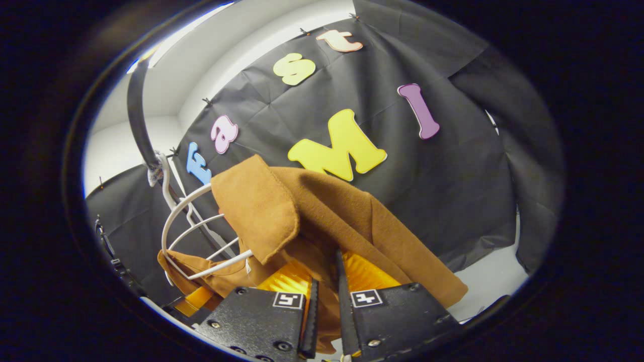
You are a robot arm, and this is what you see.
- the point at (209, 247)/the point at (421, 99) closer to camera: the point at (421, 99)
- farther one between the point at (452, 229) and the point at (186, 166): the point at (186, 166)
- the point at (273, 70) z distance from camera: 64.4 centimetres
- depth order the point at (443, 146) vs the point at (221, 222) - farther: the point at (221, 222)
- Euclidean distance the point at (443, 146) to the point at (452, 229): 50.6 centimetres
